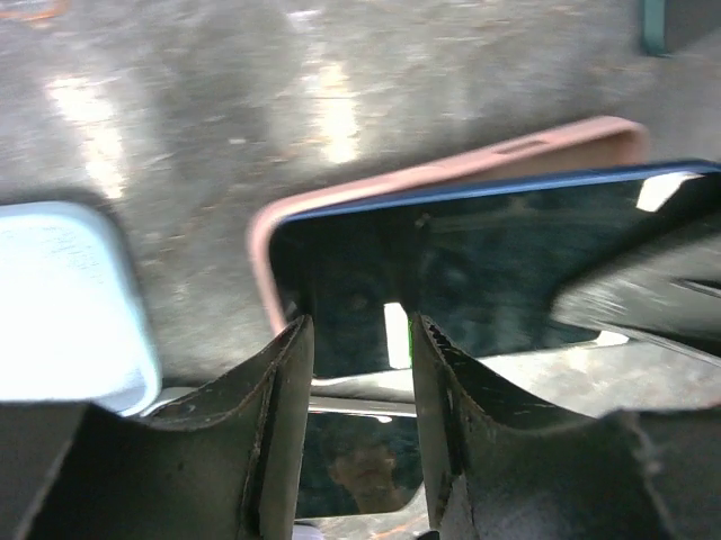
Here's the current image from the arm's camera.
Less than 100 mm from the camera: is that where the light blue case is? no
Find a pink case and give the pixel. (451, 169)
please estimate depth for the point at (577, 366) 243 mm
